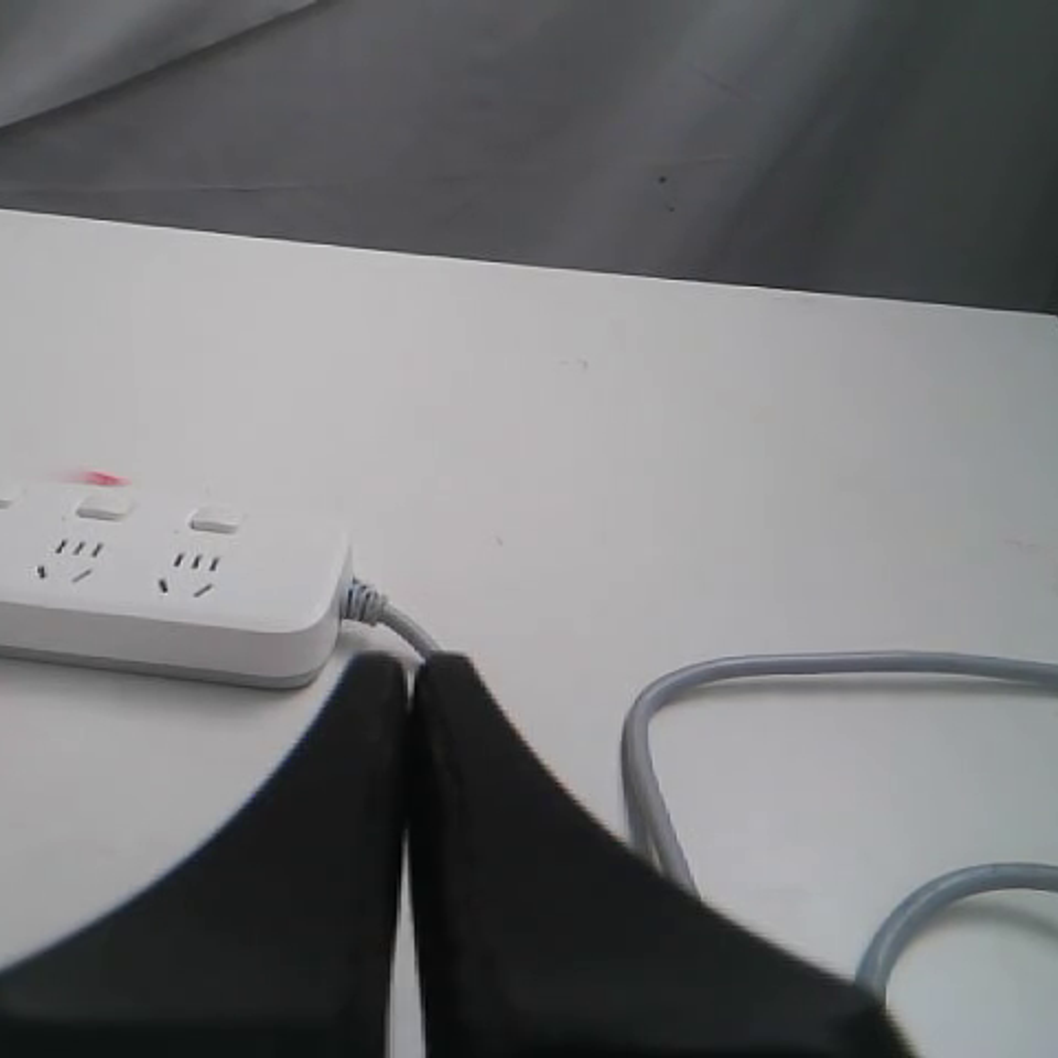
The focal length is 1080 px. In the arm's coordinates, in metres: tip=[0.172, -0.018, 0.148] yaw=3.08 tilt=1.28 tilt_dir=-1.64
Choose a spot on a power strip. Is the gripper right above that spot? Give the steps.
Power strip: pixel (25, 563)
Where the gripper would land: below the picture
Offset right in the picture ~ -0.124 m
Offset up in the picture ~ 0.213 m
Picture right, in the arm's axes = (cos(yaw), sin(yaw)) = (cos(3.08), sin(3.08)) = (-0.998, 0.062)
Picture up, in the arm's axes = (-sin(yaw), cos(yaw)) = (-0.062, -0.998)
Move = offset right * picture right + offset up * picture up = -0.124 * (-0.998, 0.062) + 0.213 * (-0.062, -0.998) = (0.111, -0.220) m
Goal = tip + move = (0.172, -0.018) + (0.111, -0.220) = (0.283, -0.238) m
Length of the move = sqrt(0.111**2 + (-0.220)**2) = 0.246 m
Lined up (within 0.02 m)? 0.246 >= 0.02, so no
